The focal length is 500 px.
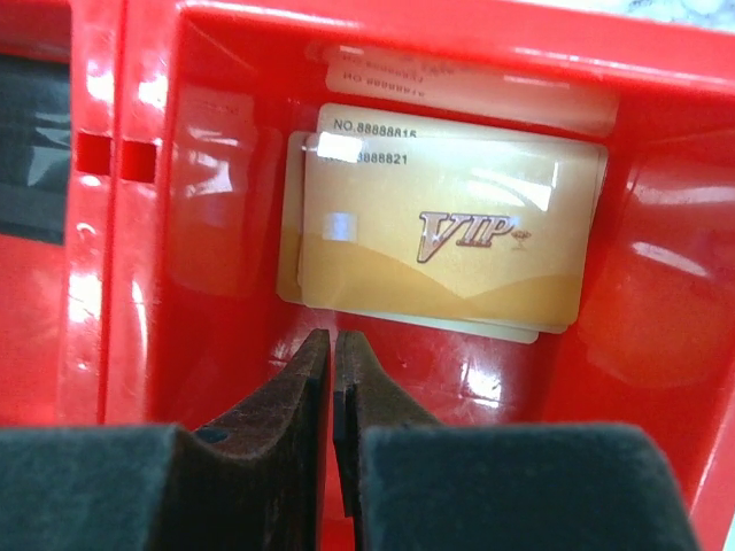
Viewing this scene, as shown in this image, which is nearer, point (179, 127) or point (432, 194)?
point (179, 127)

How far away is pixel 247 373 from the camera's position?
0.148m

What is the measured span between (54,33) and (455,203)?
0.139m

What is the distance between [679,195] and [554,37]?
0.055 meters

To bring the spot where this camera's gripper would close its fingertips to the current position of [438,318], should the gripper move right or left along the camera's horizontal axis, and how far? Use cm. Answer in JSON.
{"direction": "right", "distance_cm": 3.2}

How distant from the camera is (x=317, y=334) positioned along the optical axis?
0.451 feet

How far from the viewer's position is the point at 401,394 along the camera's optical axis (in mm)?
94

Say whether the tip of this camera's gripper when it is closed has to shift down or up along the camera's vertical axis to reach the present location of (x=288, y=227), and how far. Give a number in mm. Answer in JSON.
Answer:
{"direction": "up", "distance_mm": 34}

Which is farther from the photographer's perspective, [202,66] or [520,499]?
[202,66]

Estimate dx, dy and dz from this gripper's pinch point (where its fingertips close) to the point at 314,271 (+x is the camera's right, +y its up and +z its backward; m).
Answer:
(-0.007, 0.021, -0.008)

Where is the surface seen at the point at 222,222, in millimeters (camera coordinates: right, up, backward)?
(-33, 12, -111)

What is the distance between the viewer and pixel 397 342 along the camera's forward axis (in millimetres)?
166

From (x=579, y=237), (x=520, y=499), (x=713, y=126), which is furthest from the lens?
(x=579, y=237)

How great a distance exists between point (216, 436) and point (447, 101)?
0.097 metres

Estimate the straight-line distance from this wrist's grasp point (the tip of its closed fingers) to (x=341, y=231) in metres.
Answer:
0.033

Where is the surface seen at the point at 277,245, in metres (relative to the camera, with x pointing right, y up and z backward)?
(-0.029, 0.010, -0.157)

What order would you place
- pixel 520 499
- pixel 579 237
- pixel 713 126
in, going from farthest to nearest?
1. pixel 579 237
2. pixel 713 126
3. pixel 520 499

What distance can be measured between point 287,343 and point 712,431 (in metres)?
0.121

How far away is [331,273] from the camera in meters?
0.156

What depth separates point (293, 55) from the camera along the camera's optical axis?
0.319ft

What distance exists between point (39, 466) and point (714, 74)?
0.315ft

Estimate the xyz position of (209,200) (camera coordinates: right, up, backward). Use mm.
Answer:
(-33, 16, -103)

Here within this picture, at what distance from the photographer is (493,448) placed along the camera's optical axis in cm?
3.3

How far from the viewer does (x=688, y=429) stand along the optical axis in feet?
0.304

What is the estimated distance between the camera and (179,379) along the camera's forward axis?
0.340 feet

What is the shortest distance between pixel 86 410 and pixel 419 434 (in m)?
0.086
